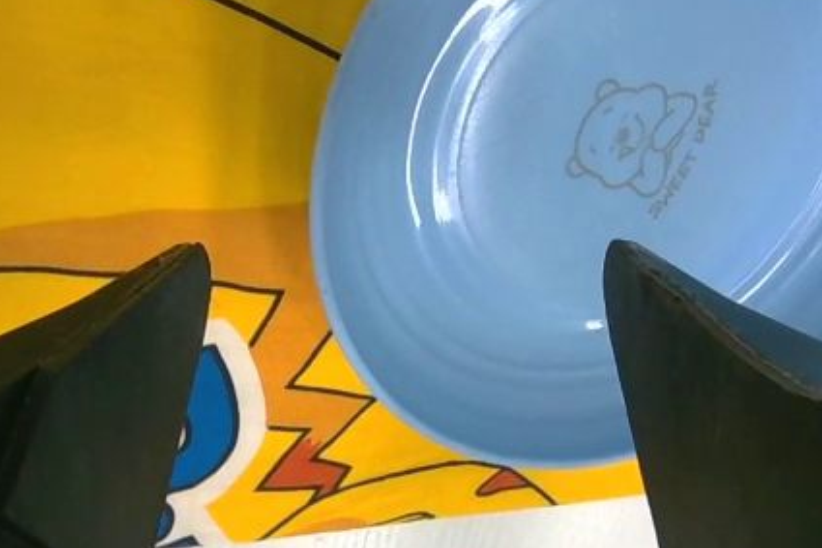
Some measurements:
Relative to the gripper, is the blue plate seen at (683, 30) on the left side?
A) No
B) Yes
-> A
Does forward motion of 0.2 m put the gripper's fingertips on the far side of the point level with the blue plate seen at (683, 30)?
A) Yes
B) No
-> A
